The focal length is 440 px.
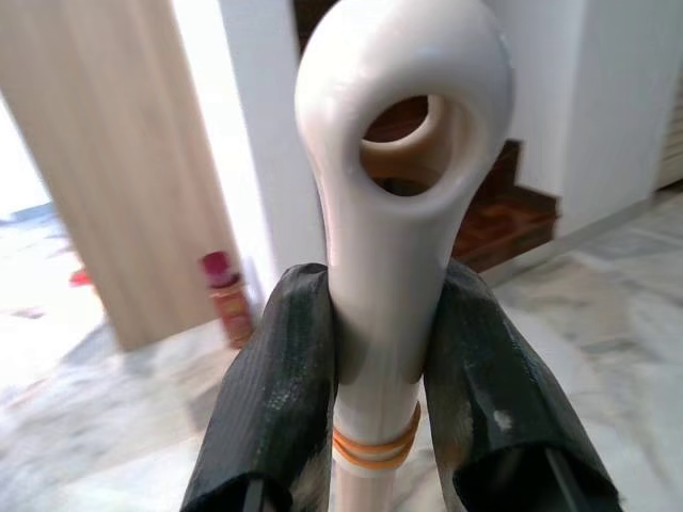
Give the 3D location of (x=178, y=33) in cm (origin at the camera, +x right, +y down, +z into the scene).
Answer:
(-40.4, -53.5, 105.3)

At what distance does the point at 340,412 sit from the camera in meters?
0.100

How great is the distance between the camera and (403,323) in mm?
76

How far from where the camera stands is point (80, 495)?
0.953m

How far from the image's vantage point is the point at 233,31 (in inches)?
32.88

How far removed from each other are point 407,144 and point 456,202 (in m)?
0.012

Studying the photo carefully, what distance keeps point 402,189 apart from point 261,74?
35.44 inches

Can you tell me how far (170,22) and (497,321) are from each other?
1.203m

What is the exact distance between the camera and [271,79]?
2.900 ft

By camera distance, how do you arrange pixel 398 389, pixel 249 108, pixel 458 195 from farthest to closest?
pixel 249 108
pixel 398 389
pixel 458 195

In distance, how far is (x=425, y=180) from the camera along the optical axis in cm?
6.5

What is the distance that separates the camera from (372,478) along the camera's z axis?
4.31 inches

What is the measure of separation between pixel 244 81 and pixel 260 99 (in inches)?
1.78

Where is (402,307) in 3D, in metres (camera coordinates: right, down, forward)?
(0.010, 0.009, 0.073)

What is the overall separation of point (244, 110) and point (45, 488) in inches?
37.46

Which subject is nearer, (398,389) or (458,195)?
(458,195)

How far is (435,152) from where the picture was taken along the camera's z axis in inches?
2.54

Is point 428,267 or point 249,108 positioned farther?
point 249,108

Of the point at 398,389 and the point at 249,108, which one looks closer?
the point at 398,389

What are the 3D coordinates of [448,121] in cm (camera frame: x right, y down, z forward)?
(1.5, -1.9, 6.2)

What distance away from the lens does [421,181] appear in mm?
65

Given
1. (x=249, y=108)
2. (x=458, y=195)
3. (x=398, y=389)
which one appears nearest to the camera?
(x=458, y=195)
